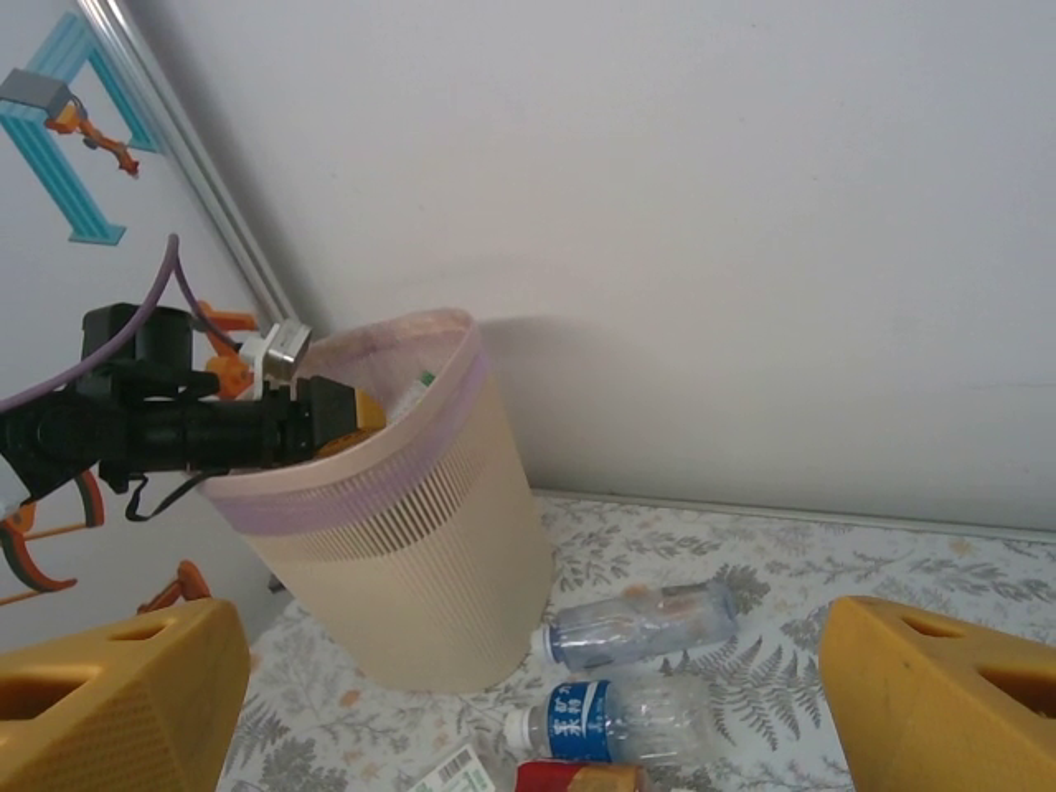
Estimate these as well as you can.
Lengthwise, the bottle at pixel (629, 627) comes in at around 0.187 m.
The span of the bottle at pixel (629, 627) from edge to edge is 0.058 m.
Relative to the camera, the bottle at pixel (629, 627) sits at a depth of 0.592 m.
